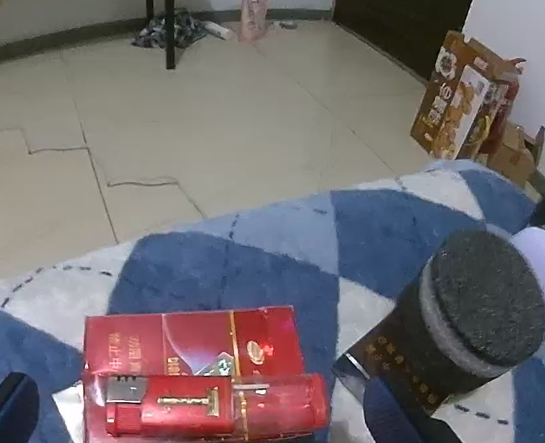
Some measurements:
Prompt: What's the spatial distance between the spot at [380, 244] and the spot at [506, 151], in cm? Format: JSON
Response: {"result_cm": 126.4}

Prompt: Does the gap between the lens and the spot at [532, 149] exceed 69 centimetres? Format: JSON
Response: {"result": true}

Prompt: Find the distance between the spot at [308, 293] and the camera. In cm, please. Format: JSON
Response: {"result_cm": 22.3}

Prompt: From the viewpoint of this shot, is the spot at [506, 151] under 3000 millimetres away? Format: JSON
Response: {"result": true}

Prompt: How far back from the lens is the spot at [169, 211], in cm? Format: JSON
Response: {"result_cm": 95.5}

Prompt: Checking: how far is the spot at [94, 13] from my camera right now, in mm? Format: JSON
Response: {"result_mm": 1499}

